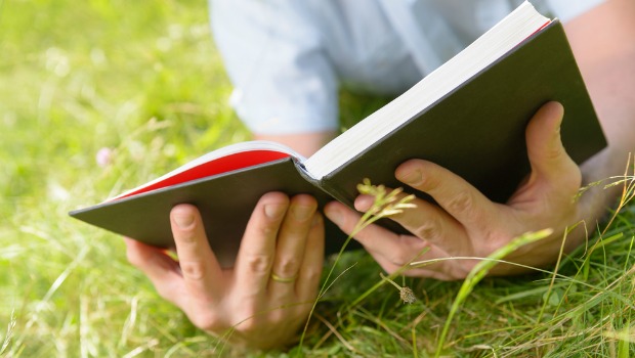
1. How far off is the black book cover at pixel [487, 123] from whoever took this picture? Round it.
63cm.
